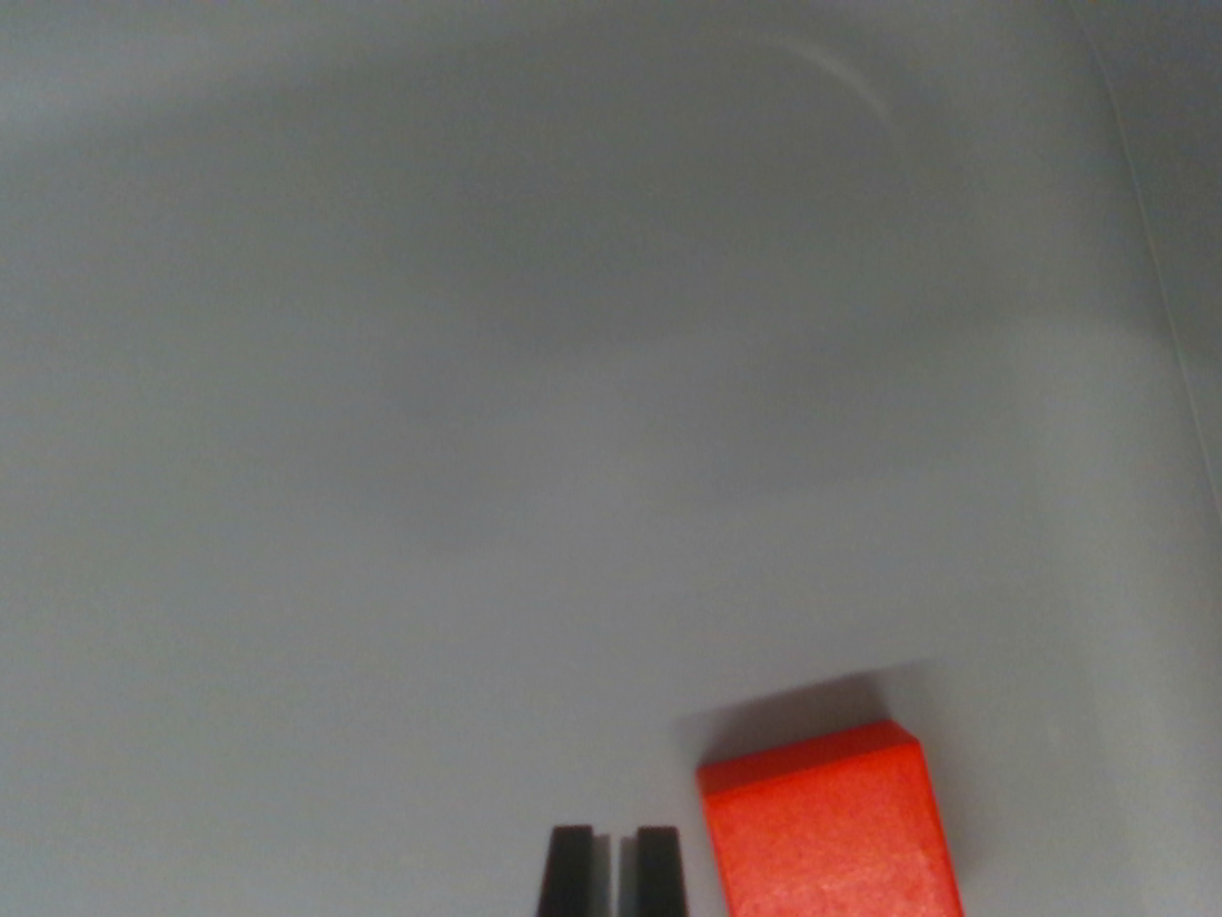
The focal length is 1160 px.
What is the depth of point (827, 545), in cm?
24.8
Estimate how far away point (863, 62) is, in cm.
24.5
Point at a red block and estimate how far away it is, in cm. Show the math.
Pixel: (829, 824)
Opposite edges: (718, 869), (940, 813)
Size in the image = √((940 - 718)² + (869 - 813)²) = 229 px
Actual size ≈ 4.5 cm
Distance from the camera = focal length × actual size / size in the image = 1160 × 4.5 / 229 = 22.8 cm
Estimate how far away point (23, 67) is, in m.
0.237
